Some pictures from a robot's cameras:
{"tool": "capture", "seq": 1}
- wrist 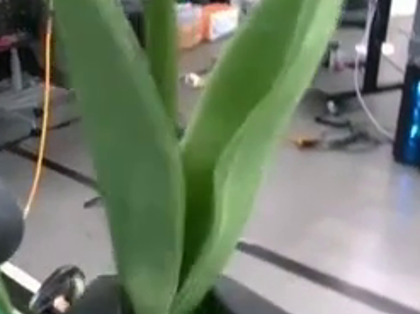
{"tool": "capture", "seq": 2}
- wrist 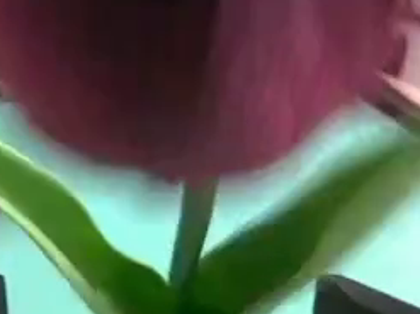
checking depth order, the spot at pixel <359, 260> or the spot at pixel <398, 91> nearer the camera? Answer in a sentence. Between the spot at pixel <359, 260> and the spot at pixel <398, 91>, the one more in the foreground is the spot at pixel <359, 260>.
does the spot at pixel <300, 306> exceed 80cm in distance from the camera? no
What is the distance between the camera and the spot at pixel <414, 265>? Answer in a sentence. The spot at pixel <414, 265> lies at roughly 42cm from the camera.
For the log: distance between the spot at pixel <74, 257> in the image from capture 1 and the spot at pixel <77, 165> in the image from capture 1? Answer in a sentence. Measured in 3D, the distance from the spot at pixel <74, 257> in the image from capture 1 to the spot at pixel <77, 165> in the image from capture 1 is 89cm.
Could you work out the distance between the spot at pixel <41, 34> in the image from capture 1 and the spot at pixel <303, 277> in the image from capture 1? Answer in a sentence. In the real scene, the spot at pixel <41, 34> in the image from capture 1 and the spot at pixel <303, 277> in the image from capture 1 are separated by 149cm, point to point.
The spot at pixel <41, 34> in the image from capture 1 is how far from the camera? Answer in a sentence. The spot at pixel <41, 34> in the image from capture 1 has a depth from the camera of 240cm.
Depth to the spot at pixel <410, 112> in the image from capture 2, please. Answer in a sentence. The distance from the camera to the spot at pixel <410, 112> in the image from capture 2 comes out to 53cm.
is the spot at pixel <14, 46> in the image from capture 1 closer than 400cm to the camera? yes
